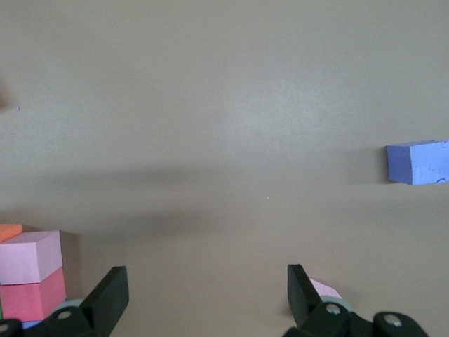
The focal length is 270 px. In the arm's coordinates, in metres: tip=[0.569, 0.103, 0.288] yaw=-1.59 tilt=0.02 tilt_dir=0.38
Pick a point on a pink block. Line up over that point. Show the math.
Pink block: pixel (30, 255)
Spot straight below the gripper: (219, 188)
Gap right in the image: about -0.282 m
Gap up in the image: about -0.088 m
Image right, in the arm's axes = (cos(yaw), sin(yaw)) = (cos(-1.59), sin(-1.59)) = (-0.019, -1.000)
Image up, in the arm's axes = (-sin(yaw), cos(yaw)) = (1.000, -0.019)
Move = gap right * image right + gap up * image up = -0.282 * (-0.019, -1.000) + (-0.088) * (1.000, -0.019) = (-0.083, 0.284) m
New position = tip + move = (0.569, 0.103) + (-0.083, 0.284) = (0.486, 0.387) m
Distance to move = sqrt((-0.083)^2 + 0.284^2) = 0.296 m
Lined up before moving (within 0.02 m)? 0.296 >= 0.02, so no
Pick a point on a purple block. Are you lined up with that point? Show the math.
Purple block: pixel (417, 163)
Spot straight below the gripper: (219, 188)
Gap right in the image: about 0.291 m
Gap up in the image: about 0.045 m
Image right, in the arm's axes = (cos(yaw), sin(yaw)) = (cos(-1.59), sin(-1.59)) = (-0.019, -1.000)
Image up, in the arm's axes = (-sin(yaw), cos(yaw)) = (1.000, -0.019)
Move = gap right * image right + gap up * image up = 0.291 * (-0.019, -1.000) + 0.045 * (1.000, -0.019) = (0.039, -0.292) m
New position = tip + move = (0.569, 0.103) + (0.039, -0.292) = (0.608, -0.189) m
Distance to move = sqrt(0.039^2 + (-0.292)^2) = 0.295 m
Lined up (within 0.02 m)? 0.295 >= 0.02, so no
